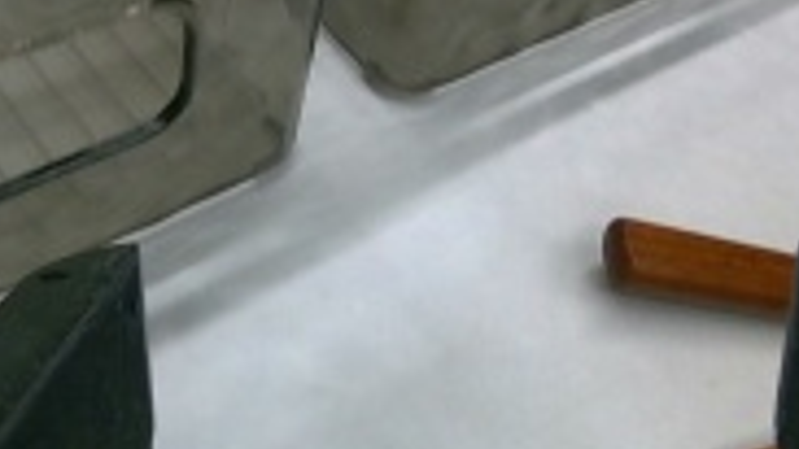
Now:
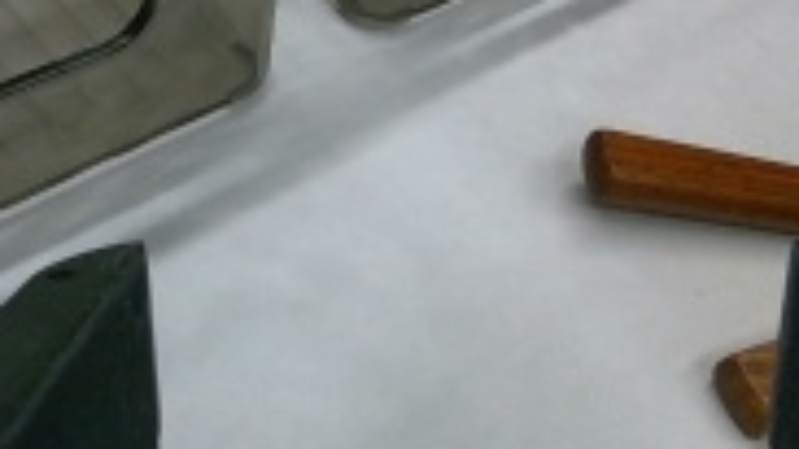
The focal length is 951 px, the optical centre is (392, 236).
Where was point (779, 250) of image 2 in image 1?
hidden
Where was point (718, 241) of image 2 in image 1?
[733, 331]
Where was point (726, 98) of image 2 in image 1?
[745, 179]
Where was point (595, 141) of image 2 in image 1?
[618, 229]
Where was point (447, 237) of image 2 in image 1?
[466, 320]
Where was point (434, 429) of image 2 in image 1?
out of view
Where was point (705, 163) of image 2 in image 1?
[724, 255]
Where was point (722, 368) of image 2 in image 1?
out of view
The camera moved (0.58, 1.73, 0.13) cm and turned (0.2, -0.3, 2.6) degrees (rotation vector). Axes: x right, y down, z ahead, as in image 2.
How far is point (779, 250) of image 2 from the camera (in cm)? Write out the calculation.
Match in image 1: hidden, so can't triangulate
Depth by eye ≈ 21.2 cm
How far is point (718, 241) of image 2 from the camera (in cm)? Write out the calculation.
Match in image 1: (733, 331)
Lens distortion: small
With the camera's turn undone = (733, 331) rotated by (-0.2, 0.3, -2.6) degrees = (743, 319)
Parallax in y = 319 − 241 = 78 px
Pixels from centre = 319 − 236 = 83 px
Depth = (focal length × move down − pixels from centre × move ahead) / parallax = (951 × 1.73 − 83 × 0.13) / 78 = (1645.23 − 10.79) / 78 = 1634.44 / 78 = 21.0 cm
